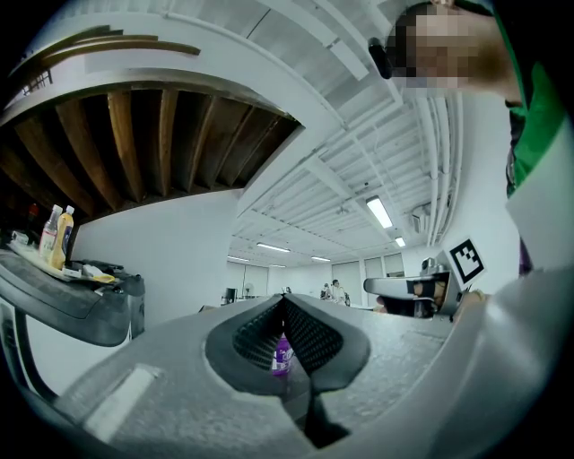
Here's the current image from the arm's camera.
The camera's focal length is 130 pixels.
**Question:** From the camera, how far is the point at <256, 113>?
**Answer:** ~0.90m

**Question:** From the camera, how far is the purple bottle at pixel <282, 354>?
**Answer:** ~0.40m

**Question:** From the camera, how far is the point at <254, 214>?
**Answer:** ~2.86m

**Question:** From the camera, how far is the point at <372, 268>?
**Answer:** ~5.06m

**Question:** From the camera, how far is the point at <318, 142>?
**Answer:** ~1.12m

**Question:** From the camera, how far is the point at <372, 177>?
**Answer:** ~1.80m

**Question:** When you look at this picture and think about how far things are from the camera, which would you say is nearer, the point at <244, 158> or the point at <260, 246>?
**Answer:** the point at <244, 158>

